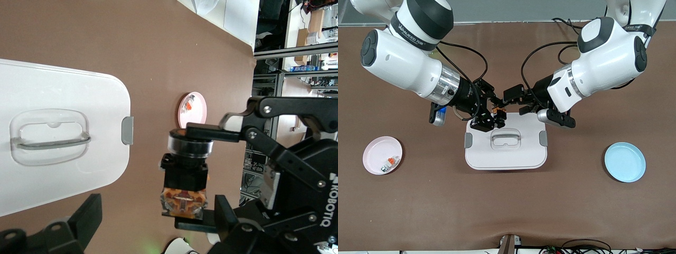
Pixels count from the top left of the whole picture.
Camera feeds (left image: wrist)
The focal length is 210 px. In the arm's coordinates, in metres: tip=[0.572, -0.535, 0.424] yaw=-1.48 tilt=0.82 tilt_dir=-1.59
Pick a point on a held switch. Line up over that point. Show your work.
Held switch: pixel (183, 182)
Where the gripper would land: (157, 207)
Offset right in the image ≈ 0.001 m
Offset up in the image ≈ 0.028 m
Image right, in the arm's axes = (cos(yaw), sin(yaw)) = (cos(-1.48), sin(-1.48)) = (0.091, -0.996)
Image up, in the arm's axes = (-sin(yaw), cos(yaw)) = (0.996, 0.091)
Move = offset right · image right + offset up · image up = 0.001 · (0.091, -0.996) + 0.028 · (0.996, 0.091) = (0.028, 0.002) m
New position = tip + move = (0.572, -0.535) + (0.028, 0.002) = (0.600, -0.533) m
Length of the move = √(0.028² + 0.002²) = 0.028 m
Lined up already (within 0.02 m)? 0.028 ≥ 0.02, so no
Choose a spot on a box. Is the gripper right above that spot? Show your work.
Box: pixel (52, 106)
Where the gripper would land: (157, 207)
Offset right in the image ≈ 0.014 m, ignoring height (the point only appears left of the landing spot because of the viewpoint)
Offset up in the image ≈ 0.074 m
Image right, in the arm's axes = (cos(yaw), sin(yaw)) = (cos(-1.48), sin(-1.48)) = (0.091, -0.996)
Image up, in the arm's axes = (-sin(yaw), cos(yaw)) = (0.996, 0.091)
Move = offset right · image right + offset up · image up = 0.014 · (0.091, -0.996) + 0.074 · (0.996, 0.091) = (0.075, -0.007) m
New position = tip + move = (0.572, -0.535) + (0.075, -0.007) = (0.647, -0.542) m
Length of the move = √(0.075² + (-0.007)²) = 0.075 m
Lined up (within 0.02 m)? 0.075 ≥ 0.02, so no
